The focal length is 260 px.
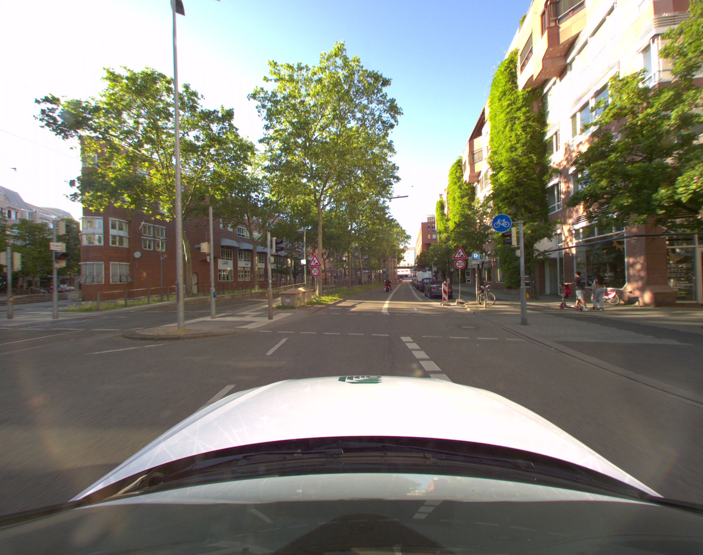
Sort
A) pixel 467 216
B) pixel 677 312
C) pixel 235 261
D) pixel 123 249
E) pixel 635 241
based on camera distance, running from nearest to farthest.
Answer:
pixel 677 312 → pixel 635 241 → pixel 467 216 → pixel 123 249 → pixel 235 261

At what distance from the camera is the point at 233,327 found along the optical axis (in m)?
8.47

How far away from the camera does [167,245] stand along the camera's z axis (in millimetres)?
35945

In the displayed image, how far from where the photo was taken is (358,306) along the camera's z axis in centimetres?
1443

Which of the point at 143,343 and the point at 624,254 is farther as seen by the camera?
the point at 624,254

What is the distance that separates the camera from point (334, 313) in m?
11.7

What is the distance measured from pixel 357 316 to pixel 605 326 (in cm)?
792

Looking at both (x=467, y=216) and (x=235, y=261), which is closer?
(x=467, y=216)

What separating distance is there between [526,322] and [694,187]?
18.4ft

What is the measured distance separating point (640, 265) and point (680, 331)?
677cm

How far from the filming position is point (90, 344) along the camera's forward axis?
6.41 metres

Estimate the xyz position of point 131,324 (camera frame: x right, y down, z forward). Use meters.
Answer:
(-8.44, 1.80, 9.89)

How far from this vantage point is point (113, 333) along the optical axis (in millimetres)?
7882

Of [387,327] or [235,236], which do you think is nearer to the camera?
[387,327]

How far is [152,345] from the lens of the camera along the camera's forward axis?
6.15m

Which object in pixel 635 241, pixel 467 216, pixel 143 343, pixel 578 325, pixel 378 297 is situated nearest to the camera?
pixel 143 343

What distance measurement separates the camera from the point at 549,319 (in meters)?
9.29

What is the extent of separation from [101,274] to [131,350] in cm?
3228

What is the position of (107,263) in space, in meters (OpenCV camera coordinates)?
(-27.39, -1.40, 28.90)

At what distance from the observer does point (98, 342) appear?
21.7ft

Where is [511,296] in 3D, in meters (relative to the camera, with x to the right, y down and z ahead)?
(11.49, 1.52, 19.52)

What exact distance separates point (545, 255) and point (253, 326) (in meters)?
17.1

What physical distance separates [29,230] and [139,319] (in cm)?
5329
